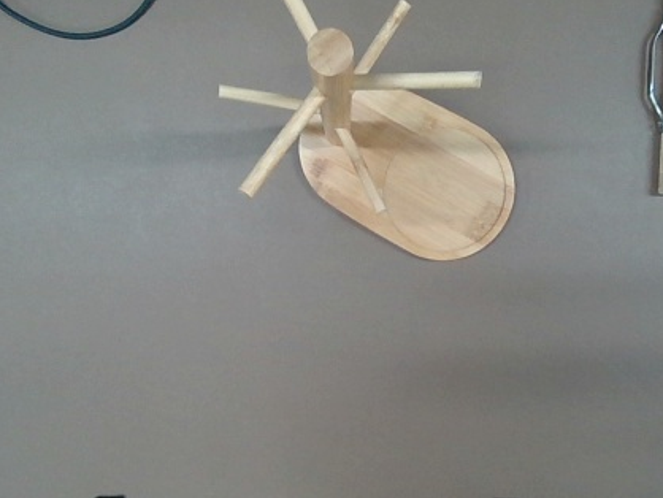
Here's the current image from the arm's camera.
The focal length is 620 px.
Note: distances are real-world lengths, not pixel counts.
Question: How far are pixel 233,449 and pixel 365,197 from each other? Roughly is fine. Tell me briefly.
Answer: 29 centimetres or so.

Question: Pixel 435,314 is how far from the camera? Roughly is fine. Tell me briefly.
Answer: I'd estimate 62 centimetres.

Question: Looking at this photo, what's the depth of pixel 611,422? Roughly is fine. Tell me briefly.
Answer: Roughly 61 centimetres.

